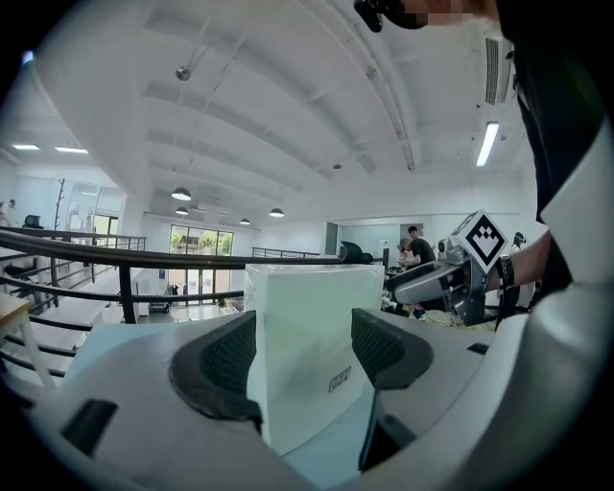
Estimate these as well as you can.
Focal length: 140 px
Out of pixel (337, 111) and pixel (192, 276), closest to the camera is pixel (337, 111).
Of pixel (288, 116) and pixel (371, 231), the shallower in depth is pixel (288, 116).
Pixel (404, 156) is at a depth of 2.7 metres.
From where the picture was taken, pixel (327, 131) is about 2.5 metres away.
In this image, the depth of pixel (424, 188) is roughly 3.0 metres.
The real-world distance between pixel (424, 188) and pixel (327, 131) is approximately 2.8 metres.
